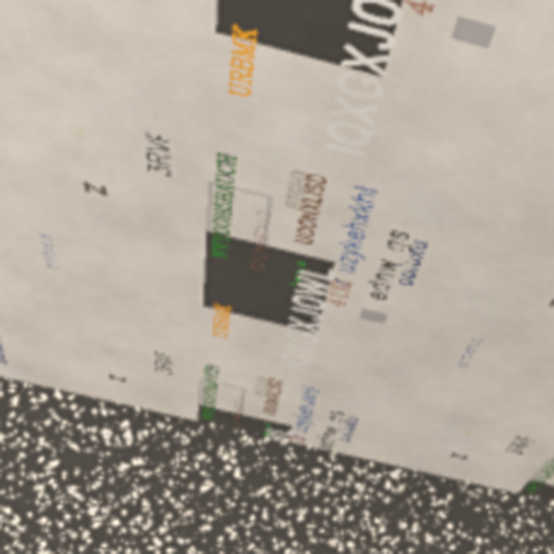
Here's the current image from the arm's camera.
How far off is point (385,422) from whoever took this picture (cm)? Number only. 85
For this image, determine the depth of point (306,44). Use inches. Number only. 20
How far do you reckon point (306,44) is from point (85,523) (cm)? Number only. 49
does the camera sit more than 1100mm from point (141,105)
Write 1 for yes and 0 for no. 0
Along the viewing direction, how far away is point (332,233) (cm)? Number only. 64
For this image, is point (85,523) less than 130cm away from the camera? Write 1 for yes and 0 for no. 1
